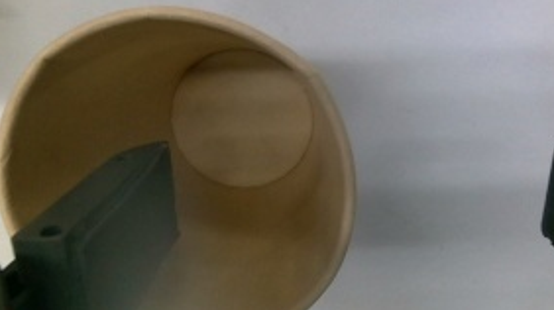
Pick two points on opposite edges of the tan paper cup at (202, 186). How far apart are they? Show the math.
True size ≈ 7.3 cm
Endpoints: (47, 47), (320, 293)
Size in the image = √((320 - 47)² + (293 - 47)²) = 367 px
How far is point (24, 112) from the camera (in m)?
0.085
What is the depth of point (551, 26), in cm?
15.5
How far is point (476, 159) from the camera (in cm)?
16.6
